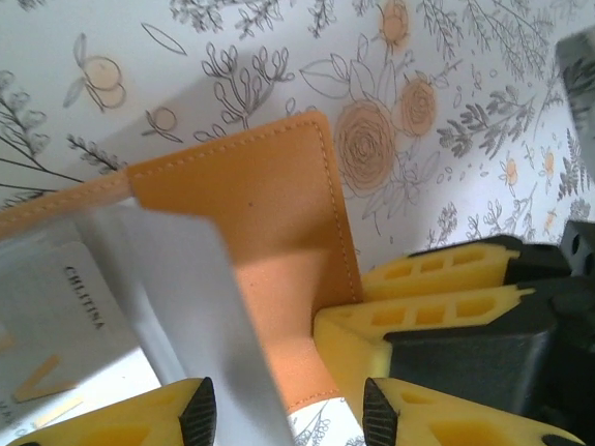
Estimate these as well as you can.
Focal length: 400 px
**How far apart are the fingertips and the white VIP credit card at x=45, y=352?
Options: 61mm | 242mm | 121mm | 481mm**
61mm

